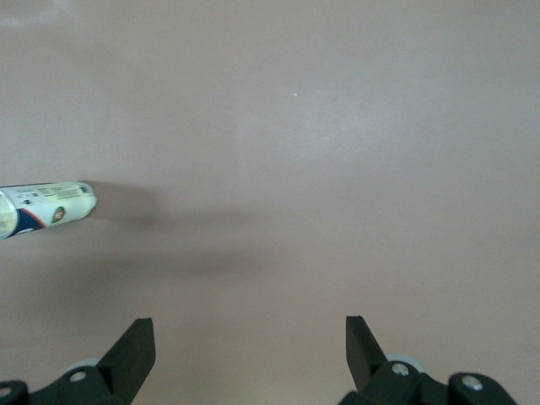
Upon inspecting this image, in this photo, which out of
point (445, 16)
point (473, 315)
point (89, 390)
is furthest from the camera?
point (473, 315)

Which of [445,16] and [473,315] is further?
[473,315]

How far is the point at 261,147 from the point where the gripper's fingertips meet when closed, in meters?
0.48

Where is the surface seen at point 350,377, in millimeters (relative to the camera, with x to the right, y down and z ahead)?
(162, 359, 669)

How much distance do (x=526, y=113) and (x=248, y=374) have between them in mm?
739

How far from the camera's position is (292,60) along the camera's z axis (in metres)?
0.60

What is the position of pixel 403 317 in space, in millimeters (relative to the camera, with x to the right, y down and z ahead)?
(264, 228, 651)

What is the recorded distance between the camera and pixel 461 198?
0.62 metres

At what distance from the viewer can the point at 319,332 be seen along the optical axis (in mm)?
659

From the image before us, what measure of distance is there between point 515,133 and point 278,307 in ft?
1.83

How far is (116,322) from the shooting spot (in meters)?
0.67

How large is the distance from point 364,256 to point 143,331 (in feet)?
1.80

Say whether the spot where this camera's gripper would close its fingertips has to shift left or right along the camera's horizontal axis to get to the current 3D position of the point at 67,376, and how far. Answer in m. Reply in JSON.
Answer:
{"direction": "left", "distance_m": 0.054}

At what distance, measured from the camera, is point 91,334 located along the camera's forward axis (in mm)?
670

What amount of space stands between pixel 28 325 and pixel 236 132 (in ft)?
1.93

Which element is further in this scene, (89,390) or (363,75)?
(363,75)

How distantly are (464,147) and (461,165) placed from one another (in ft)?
0.11

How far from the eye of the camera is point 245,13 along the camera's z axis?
1.934 ft

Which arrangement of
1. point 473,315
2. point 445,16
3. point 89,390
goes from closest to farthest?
1. point 89,390
2. point 445,16
3. point 473,315

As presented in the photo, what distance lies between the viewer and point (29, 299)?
0.66 m

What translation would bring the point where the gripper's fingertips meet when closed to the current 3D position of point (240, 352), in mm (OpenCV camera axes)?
(-53, 245, 504)

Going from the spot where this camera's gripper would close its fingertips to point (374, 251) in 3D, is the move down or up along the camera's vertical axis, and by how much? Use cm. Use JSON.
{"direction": "down", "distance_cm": 3.4}

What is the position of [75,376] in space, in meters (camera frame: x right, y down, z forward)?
(-0.062, 0.055, 0.103)

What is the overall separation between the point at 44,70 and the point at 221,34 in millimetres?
342

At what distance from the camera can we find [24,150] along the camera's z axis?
628 millimetres

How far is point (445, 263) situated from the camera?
636 millimetres

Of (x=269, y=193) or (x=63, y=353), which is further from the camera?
(x=63, y=353)
